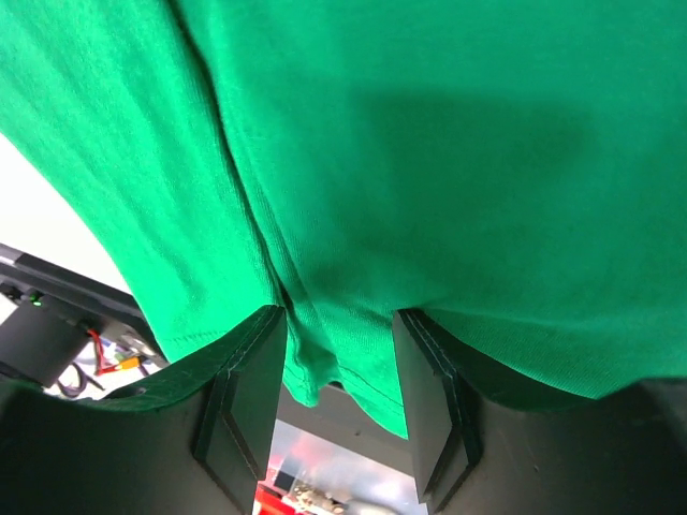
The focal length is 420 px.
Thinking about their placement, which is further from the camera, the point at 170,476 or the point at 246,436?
the point at 246,436

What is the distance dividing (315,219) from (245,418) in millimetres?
57

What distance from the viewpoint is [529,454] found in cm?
5.0

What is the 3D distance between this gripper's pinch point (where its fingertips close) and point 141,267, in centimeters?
9.6

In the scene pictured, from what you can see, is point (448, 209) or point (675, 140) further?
point (448, 209)

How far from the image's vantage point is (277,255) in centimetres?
13.9

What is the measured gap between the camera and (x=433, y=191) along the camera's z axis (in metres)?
0.10

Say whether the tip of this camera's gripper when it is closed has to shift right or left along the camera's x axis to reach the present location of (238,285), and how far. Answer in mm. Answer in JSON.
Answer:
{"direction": "left", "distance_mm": 36}

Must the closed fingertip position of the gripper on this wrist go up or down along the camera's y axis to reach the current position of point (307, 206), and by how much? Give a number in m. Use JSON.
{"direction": "up", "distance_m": 0.033}

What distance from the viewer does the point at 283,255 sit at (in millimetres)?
139

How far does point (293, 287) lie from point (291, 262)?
0.47 inches

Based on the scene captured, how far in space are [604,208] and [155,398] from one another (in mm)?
95

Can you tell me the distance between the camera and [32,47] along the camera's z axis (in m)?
0.12

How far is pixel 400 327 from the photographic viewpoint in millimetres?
131

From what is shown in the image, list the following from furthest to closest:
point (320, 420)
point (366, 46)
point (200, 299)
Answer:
point (320, 420) → point (200, 299) → point (366, 46)

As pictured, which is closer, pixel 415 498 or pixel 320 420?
pixel 320 420

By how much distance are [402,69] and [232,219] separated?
7.5cm

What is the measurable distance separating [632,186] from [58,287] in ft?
1.22

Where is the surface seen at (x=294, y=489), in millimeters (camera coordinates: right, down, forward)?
(-73, 366, 657)

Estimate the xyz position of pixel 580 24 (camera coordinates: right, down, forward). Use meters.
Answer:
(0.037, -0.036, 0.065)

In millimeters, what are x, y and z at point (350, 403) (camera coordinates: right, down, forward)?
(6, 89, 255)

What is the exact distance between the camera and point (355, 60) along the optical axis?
0.286 feet

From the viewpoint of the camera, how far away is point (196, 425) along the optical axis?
0.06m

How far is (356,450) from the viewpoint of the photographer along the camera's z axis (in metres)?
0.34

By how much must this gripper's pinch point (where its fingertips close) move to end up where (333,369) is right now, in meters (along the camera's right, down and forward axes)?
(-0.001, 0.030, 0.033)

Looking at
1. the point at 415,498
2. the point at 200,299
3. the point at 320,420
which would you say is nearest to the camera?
the point at 200,299

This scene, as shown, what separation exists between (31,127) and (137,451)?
5.61 inches
